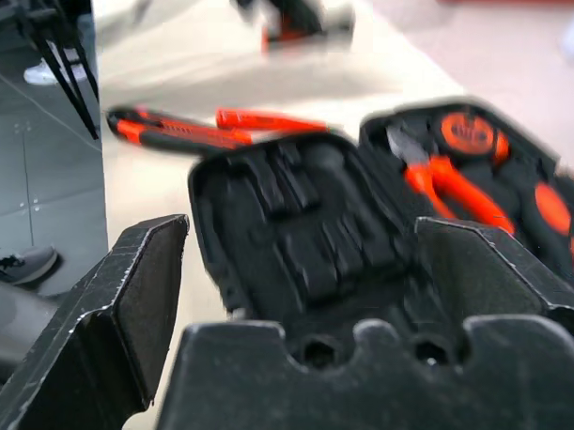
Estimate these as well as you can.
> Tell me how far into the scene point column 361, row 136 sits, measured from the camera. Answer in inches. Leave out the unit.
12.4
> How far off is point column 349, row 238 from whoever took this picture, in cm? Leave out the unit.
25.6
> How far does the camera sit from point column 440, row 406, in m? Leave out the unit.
0.042
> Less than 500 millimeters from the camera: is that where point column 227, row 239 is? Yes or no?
Yes.
